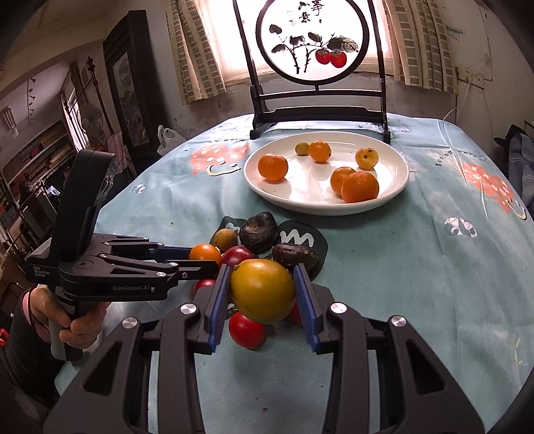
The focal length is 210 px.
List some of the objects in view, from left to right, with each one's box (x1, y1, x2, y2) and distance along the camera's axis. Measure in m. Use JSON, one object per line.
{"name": "white plastic bag", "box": [157, 125, 186, 156], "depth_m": 1.126}
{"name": "red cherry tomato", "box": [220, 246, 255, 270], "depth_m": 0.184}
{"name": "red cherry tomato", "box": [229, 312, 266, 349], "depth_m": 0.135}
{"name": "dark brown dried fruit", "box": [239, 212, 278, 254], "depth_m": 0.220}
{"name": "white plate", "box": [244, 132, 409, 216], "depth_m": 0.288}
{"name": "dark brown dried fruit", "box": [272, 243, 319, 271], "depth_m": 0.173}
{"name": "red cherry tomato", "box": [287, 302, 303, 327], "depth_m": 0.148}
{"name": "orange cherry tomato", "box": [309, 141, 331, 163], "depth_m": 0.325}
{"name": "red cherry tomato", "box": [315, 48, 332, 65], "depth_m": 0.366}
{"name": "red cherry tomato", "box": [330, 50, 347, 68], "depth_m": 0.351}

